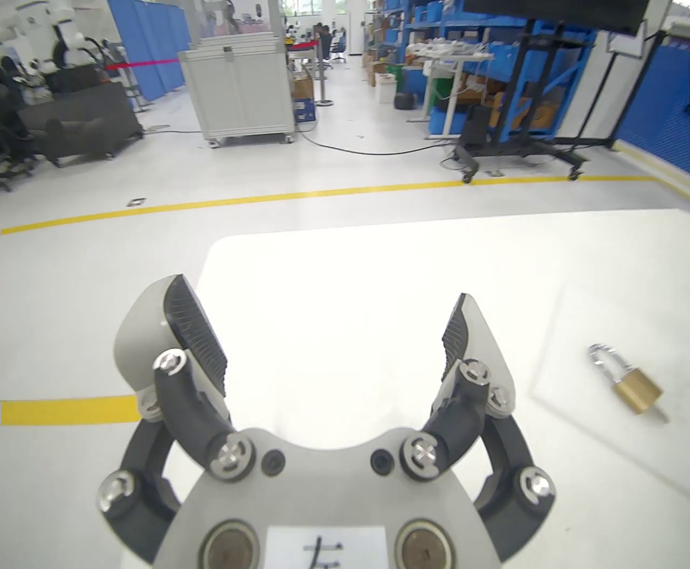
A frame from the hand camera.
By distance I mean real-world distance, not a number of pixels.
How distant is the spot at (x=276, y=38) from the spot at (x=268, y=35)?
About 0.08 m.
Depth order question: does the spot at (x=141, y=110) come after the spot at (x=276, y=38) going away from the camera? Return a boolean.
True
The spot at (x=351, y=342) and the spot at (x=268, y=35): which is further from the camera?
The spot at (x=268, y=35).
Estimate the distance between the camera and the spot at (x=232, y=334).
About 0.31 m.
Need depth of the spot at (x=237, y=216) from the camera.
About 1.75 m.
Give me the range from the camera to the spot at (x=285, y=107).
About 2.51 m.
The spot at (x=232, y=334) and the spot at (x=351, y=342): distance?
About 0.15 m.
